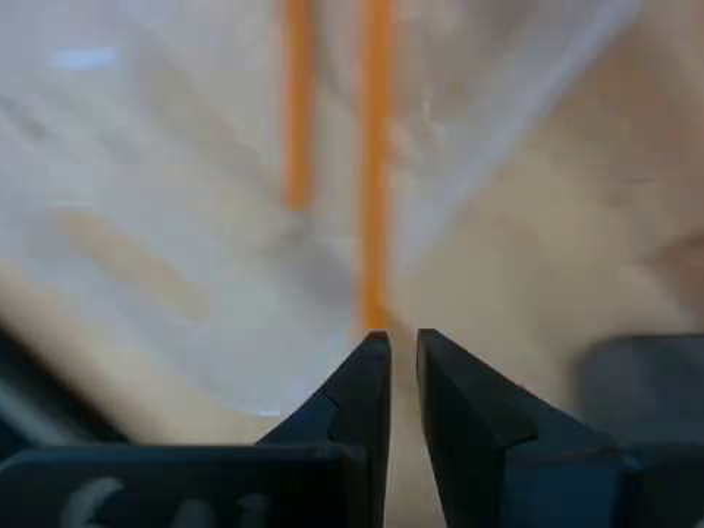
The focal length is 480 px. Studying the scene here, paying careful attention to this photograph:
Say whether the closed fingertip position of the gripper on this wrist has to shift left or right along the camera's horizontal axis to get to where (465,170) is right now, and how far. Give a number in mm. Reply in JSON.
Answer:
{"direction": "right", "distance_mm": 29}

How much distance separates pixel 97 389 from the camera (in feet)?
0.995

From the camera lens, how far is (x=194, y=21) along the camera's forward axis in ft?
0.550

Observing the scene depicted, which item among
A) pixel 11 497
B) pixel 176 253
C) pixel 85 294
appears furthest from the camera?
pixel 85 294

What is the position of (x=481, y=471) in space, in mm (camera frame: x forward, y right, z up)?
(64, 18, -28)

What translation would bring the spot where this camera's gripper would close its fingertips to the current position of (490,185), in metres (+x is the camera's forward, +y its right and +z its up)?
(0.057, 0.038, 0.048)

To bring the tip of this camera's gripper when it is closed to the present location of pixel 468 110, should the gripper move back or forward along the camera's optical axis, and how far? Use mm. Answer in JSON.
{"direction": "forward", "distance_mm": 47}

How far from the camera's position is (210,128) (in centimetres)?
18.6

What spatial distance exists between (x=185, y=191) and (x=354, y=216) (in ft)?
0.249

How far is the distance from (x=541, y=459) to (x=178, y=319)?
0.228m

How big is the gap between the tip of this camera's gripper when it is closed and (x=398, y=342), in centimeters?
10.5

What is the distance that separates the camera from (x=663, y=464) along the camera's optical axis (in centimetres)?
3.5

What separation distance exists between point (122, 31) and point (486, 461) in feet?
0.628

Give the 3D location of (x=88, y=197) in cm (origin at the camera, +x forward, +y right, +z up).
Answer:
(22.4, -12.4, 3.1)

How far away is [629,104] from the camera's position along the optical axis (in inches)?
5.58

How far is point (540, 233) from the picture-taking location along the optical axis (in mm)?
169

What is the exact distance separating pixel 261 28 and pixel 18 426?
0.301 meters

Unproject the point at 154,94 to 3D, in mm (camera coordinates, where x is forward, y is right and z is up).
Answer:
(187, -77, 66)

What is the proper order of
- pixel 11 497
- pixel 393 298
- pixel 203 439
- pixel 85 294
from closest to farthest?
pixel 11 497 < pixel 393 298 < pixel 85 294 < pixel 203 439

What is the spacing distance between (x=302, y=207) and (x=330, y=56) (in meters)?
0.058

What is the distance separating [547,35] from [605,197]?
55 mm

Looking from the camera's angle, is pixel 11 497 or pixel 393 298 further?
pixel 393 298

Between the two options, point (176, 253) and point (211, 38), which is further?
point (176, 253)

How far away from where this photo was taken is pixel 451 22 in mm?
145

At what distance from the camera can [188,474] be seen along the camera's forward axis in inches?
1.40

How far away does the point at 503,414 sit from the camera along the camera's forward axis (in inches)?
2.60

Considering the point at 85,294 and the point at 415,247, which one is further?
the point at 85,294
